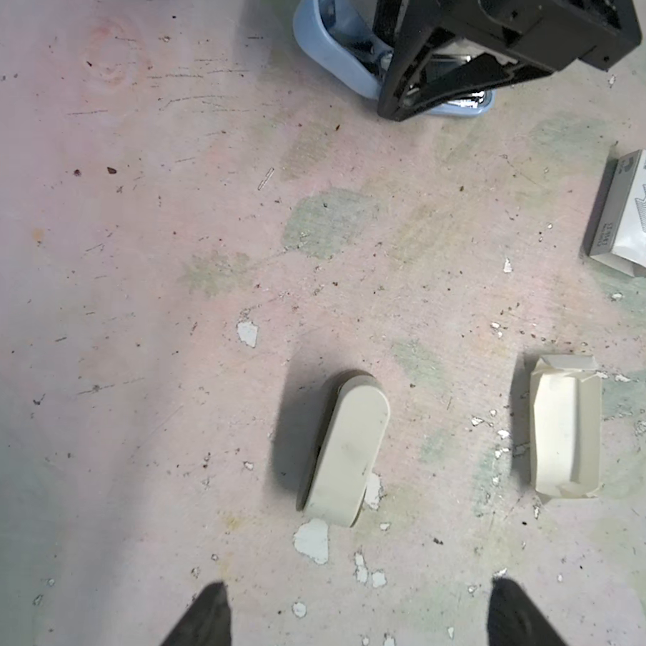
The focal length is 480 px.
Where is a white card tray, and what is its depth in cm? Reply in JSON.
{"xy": [565, 429], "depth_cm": 24.5}
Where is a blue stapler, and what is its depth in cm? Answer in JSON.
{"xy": [338, 39], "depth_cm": 22.1}
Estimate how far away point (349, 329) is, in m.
0.241
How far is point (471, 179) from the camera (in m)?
0.251
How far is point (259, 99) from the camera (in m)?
0.239
